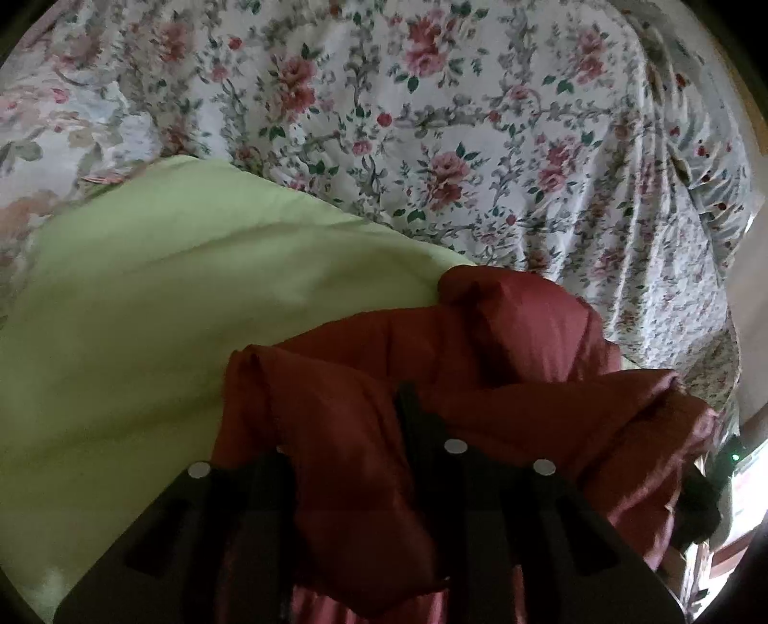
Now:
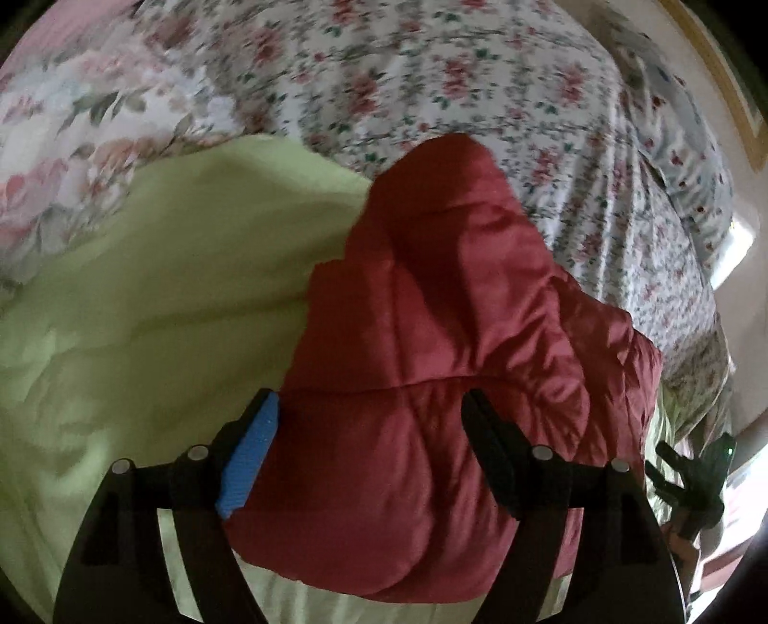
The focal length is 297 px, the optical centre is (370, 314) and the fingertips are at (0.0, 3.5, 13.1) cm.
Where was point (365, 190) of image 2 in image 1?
[311, 213]
